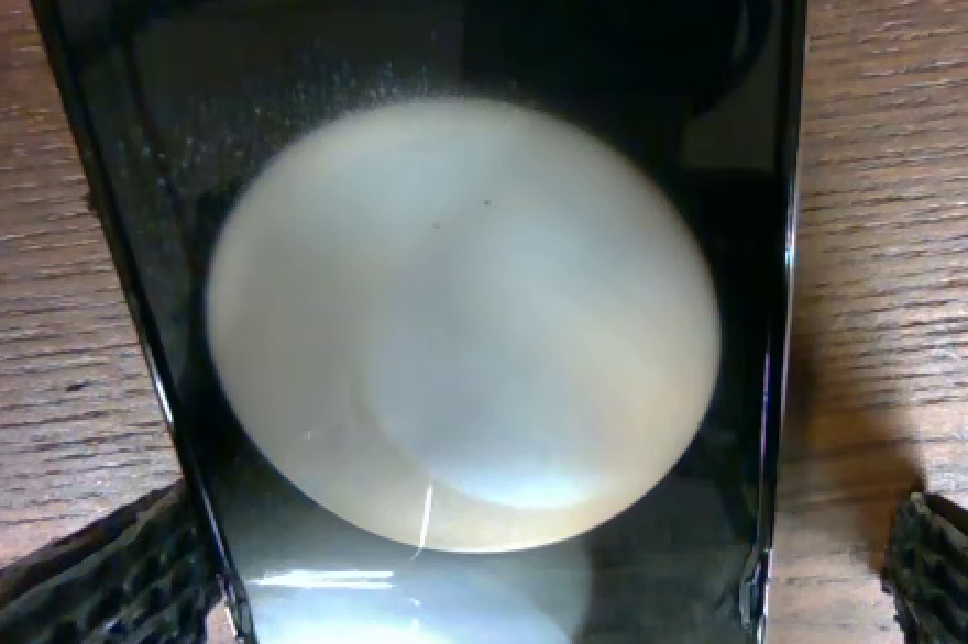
Input: What's the distance to the phone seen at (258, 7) from the camera position in cm?
Output: roughly 7 centimetres
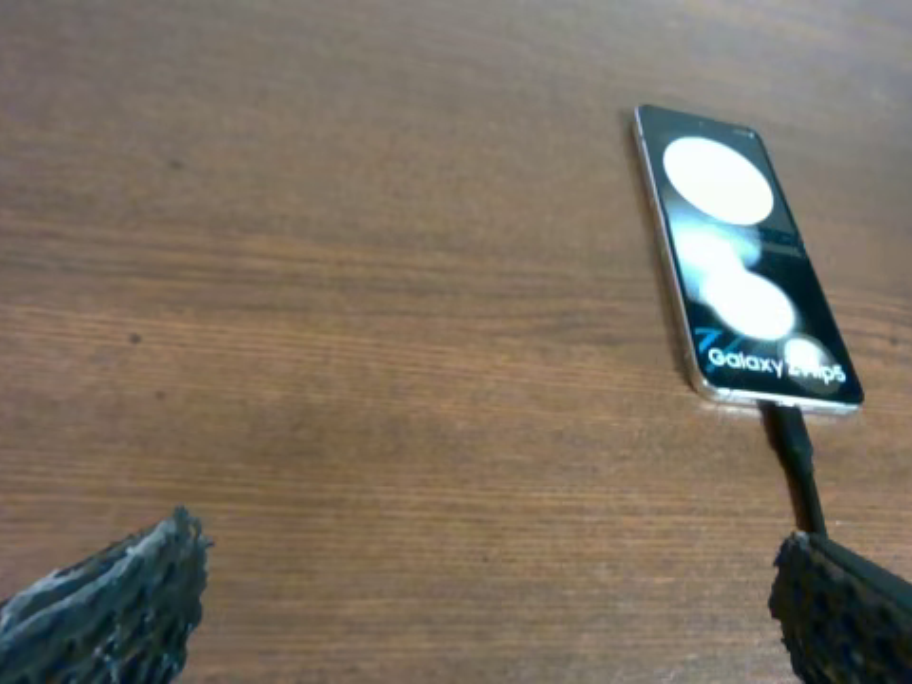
Input: What's the distance to the phone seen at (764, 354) from the camera position in cm?
Output: roughly 23 centimetres
